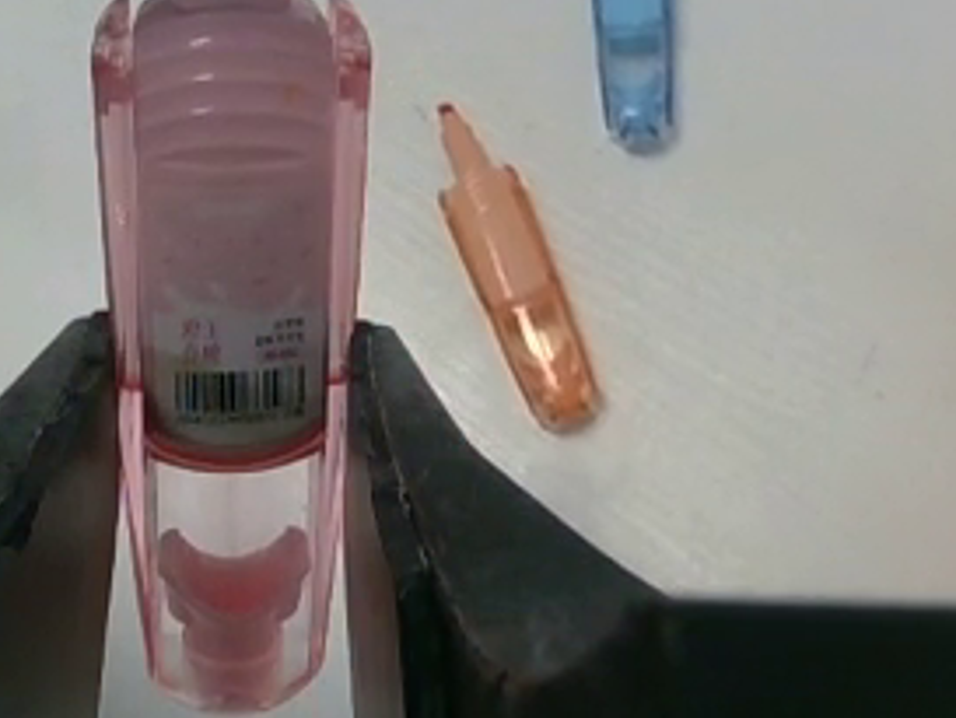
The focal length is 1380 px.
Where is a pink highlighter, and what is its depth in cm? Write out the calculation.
Position in the image: (229, 89)
Edges: (113, 311), (351, 311)
Apparent size = 351 - 113 = 238 px
True size ≈ 2.4 cm
Distance from the camera = focal length * true size / apparent size = 1380 * 2.4 / 238 = 13.9 cm
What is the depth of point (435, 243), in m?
0.442
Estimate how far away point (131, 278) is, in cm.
13.9
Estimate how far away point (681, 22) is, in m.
0.449
